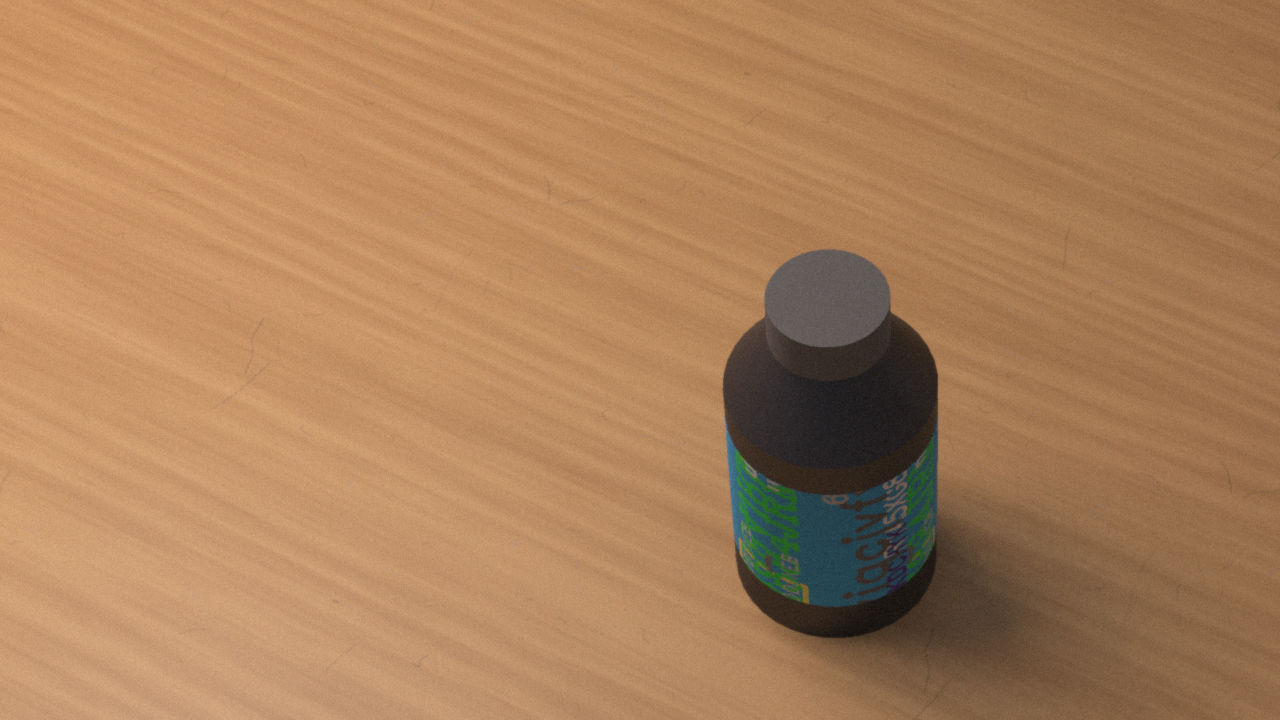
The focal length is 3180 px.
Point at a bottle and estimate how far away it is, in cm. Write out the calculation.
Position in the image: (832, 451)
Opposite edges: (727, 443), (937, 443)
Span in the image = 937 - 727 = 210 px
Actual span ~ 5.2 cm
Depth = focal length * actual span / span in the image = 3180 * 5.2 / 210 = 78.7 cm
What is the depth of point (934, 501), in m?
0.807
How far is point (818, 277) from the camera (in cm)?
75.9
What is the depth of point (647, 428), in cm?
87.0
